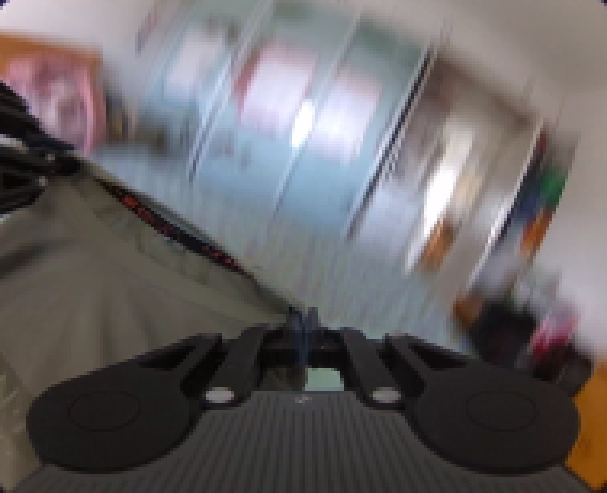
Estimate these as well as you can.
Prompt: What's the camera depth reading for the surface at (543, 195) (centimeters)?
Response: Estimated at 165 centimeters.

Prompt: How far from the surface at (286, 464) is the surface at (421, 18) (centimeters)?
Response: The distance is about 253 centimeters.

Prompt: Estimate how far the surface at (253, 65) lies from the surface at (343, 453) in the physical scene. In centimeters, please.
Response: Roughly 226 centimeters in a straight line.

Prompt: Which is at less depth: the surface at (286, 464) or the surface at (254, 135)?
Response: The surface at (286, 464), it seems.

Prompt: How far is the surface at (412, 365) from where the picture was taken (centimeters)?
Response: The surface at (412, 365) sits about 7 centimeters away.

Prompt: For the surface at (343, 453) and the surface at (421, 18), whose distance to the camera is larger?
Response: It would be the surface at (421, 18).

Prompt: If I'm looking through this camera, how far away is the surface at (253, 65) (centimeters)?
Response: Roughly 177 centimeters from the viewpoint.

